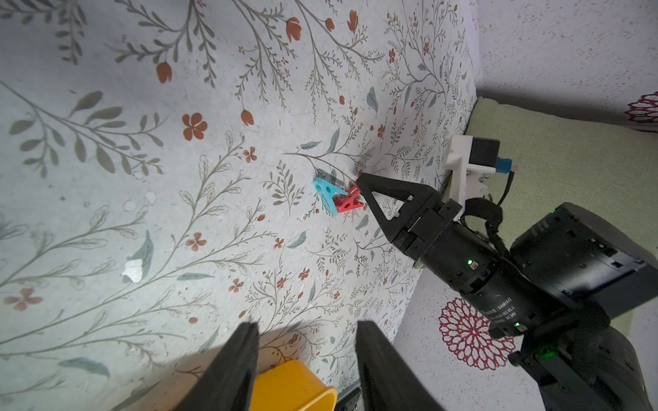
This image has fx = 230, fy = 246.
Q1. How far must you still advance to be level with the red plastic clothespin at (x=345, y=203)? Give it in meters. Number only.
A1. 0.187

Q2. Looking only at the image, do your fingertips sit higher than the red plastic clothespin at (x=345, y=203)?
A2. no

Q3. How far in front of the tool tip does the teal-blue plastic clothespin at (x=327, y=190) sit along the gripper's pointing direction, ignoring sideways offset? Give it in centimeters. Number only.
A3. 16.6

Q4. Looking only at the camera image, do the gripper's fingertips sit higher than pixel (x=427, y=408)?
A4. yes

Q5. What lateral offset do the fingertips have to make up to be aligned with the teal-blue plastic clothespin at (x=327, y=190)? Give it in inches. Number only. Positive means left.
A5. -0.6

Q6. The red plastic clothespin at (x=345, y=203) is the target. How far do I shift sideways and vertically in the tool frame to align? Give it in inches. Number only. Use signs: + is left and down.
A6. (-1.6, 1.5)

